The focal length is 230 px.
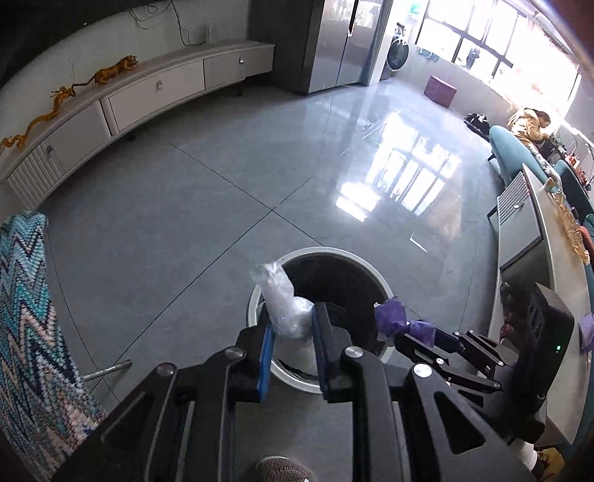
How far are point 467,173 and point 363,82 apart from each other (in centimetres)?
139.3

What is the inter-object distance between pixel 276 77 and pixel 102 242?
1558mm

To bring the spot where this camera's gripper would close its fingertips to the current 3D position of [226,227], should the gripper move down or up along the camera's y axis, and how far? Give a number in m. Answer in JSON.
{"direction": "up", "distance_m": 0.109}

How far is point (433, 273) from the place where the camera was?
731 mm

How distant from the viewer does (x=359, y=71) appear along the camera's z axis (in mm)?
1563

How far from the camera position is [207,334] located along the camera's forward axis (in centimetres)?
54.2

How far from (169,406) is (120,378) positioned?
658 mm

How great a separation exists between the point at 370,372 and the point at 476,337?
20.1cm

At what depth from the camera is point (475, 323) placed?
2.097 ft

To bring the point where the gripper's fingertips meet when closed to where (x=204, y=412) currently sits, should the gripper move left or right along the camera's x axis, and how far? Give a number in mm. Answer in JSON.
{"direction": "left", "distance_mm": 26}

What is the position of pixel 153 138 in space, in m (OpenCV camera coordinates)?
(-0.773, -0.616, 0.966)

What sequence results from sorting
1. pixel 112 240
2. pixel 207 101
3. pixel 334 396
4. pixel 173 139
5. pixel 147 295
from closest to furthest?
pixel 334 396 < pixel 147 295 < pixel 112 240 < pixel 173 139 < pixel 207 101

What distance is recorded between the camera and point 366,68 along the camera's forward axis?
5.264ft

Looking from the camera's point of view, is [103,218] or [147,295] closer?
[147,295]

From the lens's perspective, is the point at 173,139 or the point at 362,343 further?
the point at 173,139

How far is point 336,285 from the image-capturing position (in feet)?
1.507

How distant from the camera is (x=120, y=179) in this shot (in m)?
0.792

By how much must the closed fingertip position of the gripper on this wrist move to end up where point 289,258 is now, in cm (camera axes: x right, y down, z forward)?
(-0.7, -2.0, 25.5)

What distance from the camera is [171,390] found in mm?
60

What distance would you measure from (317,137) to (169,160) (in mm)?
740

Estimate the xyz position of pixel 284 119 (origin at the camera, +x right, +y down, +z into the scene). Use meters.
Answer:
(-0.051, -0.741, 1.143)

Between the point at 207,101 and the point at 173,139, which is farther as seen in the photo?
the point at 207,101

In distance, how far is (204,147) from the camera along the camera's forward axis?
37.02 inches

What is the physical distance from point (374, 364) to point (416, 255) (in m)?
0.811

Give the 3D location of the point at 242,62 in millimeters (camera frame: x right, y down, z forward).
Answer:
(-327, -1197, 1063)

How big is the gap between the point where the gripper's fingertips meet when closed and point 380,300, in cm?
30.6

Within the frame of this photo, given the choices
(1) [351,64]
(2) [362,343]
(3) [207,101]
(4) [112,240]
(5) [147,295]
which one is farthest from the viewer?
(1) [351,64]
